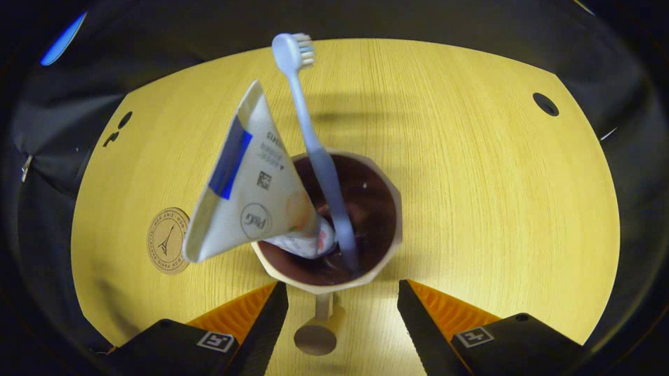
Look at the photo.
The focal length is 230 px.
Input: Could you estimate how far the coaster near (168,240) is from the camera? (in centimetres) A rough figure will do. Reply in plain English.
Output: The camera sees the coaster near (168,240) at a depth of 22 centimetres.
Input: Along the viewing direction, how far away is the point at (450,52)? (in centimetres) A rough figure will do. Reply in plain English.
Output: The camera is separated from the point at (450,52) by 27 centimetres.
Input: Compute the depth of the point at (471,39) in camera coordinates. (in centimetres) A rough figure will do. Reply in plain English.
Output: The point at (471,39) is at a depth of 24 centimetres.
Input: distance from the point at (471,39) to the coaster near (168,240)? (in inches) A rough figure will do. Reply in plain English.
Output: The real-world distance between the point at (471,39) and the coaster near (168,240) is approximately 22 inches.
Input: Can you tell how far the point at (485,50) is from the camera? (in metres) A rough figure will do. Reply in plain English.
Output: The estimated depth of the point at (485,50) from the camera is 0.26 metres.
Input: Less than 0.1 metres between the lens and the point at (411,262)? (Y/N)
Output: N
